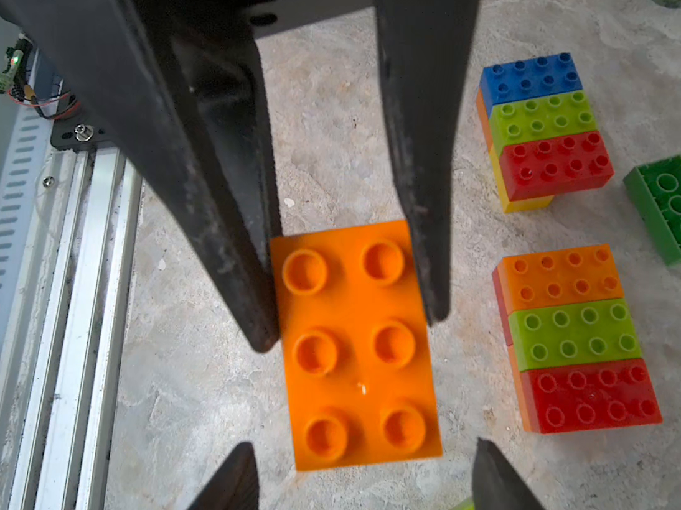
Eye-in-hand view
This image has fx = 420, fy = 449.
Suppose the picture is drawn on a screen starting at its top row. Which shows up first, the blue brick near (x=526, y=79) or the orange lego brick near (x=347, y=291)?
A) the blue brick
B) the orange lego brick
A
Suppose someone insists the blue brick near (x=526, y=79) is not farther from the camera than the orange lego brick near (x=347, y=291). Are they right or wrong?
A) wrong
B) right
A
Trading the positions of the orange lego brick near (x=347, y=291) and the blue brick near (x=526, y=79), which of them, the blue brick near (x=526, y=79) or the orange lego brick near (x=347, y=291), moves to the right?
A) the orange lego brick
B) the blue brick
A
